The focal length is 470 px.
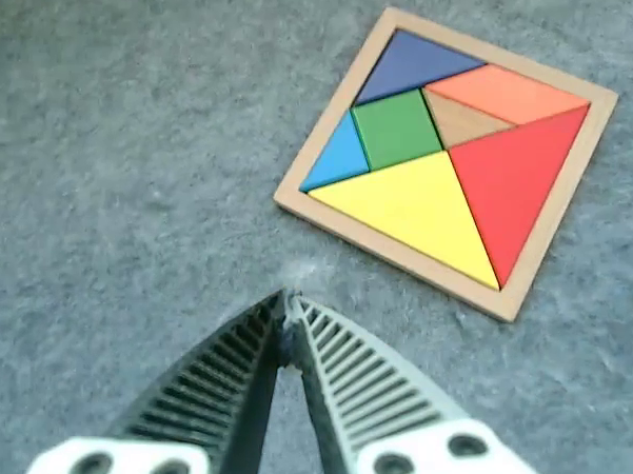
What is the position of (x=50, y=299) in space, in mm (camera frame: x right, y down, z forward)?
(-136, 32, 243)

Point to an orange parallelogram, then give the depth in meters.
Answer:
(501, 92), 0.227 meters

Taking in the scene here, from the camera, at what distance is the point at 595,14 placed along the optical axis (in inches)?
9.47

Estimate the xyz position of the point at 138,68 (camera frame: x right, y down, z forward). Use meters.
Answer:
(-0.101, -0.095, 0.270)

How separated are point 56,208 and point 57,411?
0.103 m

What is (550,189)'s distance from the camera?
21.3 centimetres

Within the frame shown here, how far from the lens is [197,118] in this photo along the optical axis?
256 mm

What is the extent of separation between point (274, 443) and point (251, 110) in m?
0.165

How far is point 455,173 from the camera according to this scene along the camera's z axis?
0.221 m

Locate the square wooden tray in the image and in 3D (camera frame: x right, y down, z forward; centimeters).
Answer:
[393,250], at (3.5, 0.6, 21.9)

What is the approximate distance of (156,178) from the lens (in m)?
0.251

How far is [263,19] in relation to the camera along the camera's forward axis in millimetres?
267

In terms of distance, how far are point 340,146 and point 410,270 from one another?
69 millimetres

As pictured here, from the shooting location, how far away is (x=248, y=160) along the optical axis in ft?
0.807

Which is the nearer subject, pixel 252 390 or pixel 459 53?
pixel 252 390

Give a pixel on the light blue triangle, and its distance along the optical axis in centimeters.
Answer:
[339, 155], 23.0 centimeters

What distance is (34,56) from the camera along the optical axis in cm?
28.3

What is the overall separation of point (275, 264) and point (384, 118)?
8.9cm

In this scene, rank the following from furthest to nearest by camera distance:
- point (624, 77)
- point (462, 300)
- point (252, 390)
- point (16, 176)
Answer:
point (16, 176)
point (624, 77)
point (462, 300)
point (252, 390)

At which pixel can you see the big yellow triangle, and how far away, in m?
[413, 209], 0.218 m

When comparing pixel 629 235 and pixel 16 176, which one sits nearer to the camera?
pixel 629 235

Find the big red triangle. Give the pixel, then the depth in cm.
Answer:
[516, 191], 21.4 cm

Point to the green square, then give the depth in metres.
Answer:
(395,129), 0.230 metres
